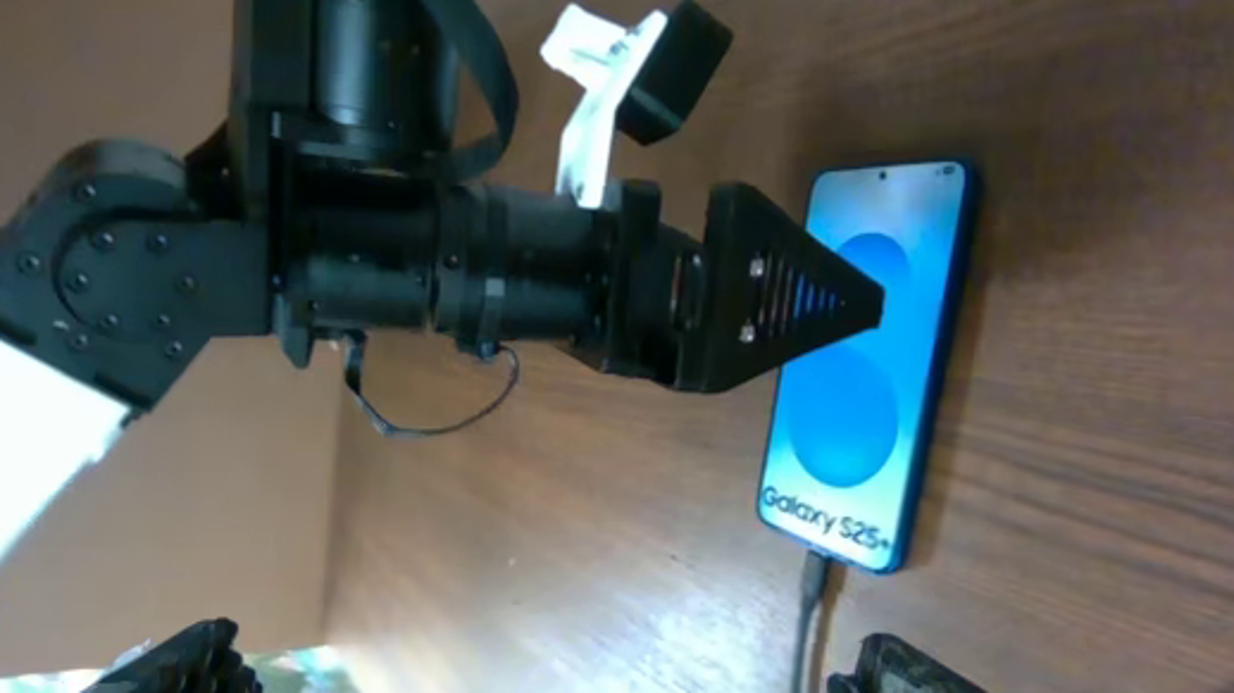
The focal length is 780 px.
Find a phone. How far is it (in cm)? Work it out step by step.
Location: (868, 363)
Endpoints: (830, 556), (898, 166)
Span in the image = √((898 − 830)² + (556 − 166)²) = 396 px
Actual span ≈ 15.7 cm
Distance from the camera = focal length × actual span ÷ span in the image = 780 × 15.7 ÷ 396 = 30.9 cm
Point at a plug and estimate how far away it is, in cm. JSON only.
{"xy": [815, 582], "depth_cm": 33.0}
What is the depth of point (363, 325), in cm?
26.3
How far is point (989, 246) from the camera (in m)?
0.275
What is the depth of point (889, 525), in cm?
29.3
